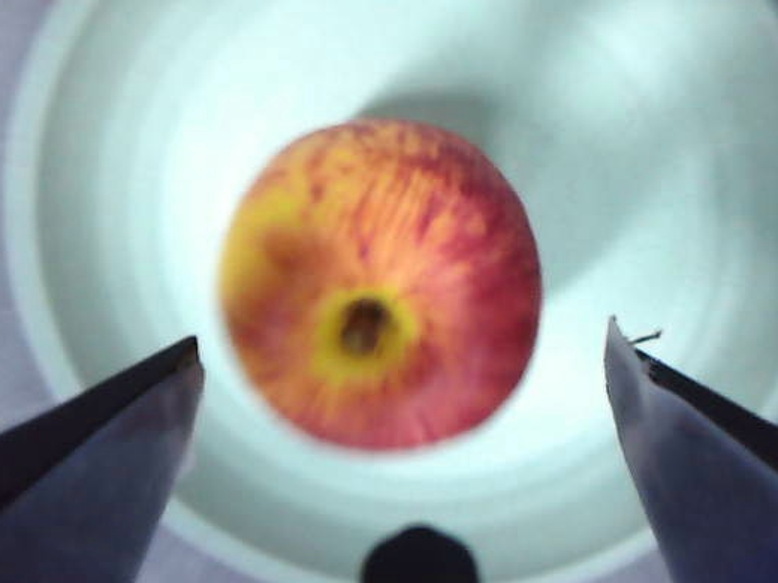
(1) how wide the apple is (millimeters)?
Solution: 61
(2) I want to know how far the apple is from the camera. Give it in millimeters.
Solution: 120
